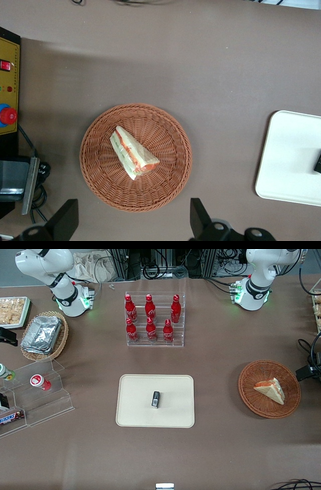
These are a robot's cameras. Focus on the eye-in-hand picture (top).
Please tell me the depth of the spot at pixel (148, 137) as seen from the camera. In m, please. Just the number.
0.539
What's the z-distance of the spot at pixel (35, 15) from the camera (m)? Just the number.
0.515
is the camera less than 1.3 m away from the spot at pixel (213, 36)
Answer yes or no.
Yes
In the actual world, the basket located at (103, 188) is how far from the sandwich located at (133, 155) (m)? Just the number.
0.163
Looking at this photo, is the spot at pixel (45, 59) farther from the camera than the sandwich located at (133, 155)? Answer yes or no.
Yes
